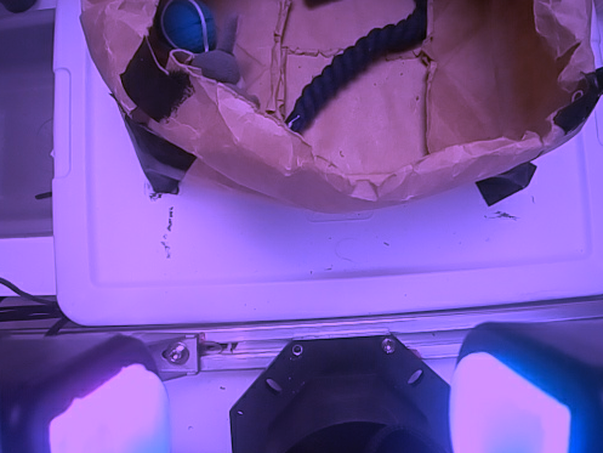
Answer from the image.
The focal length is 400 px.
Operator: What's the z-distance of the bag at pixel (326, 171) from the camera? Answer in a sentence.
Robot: It's 15.6 centimetres away.
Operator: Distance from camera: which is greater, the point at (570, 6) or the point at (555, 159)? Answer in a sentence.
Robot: The point at (555, 159) sits farther back.
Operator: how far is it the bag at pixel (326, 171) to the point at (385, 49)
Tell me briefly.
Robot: 16.6 centimetres
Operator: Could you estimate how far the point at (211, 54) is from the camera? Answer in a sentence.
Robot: I'd say 24.9 centimetres.
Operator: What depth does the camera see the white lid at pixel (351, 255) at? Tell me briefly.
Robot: 28.2 centimetres.
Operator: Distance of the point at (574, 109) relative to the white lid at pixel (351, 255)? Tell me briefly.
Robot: Somewhere around 16.1 centimetres.
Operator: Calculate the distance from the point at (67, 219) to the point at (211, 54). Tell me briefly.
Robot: About 15.6 centimetres apart.
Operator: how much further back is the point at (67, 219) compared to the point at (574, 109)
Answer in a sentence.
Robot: My estimate is 12.1 centimetres.
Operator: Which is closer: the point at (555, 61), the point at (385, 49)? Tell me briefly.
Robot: The point at (555, 61).
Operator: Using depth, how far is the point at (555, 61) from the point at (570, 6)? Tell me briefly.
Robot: Just about 2.7 centimetres.
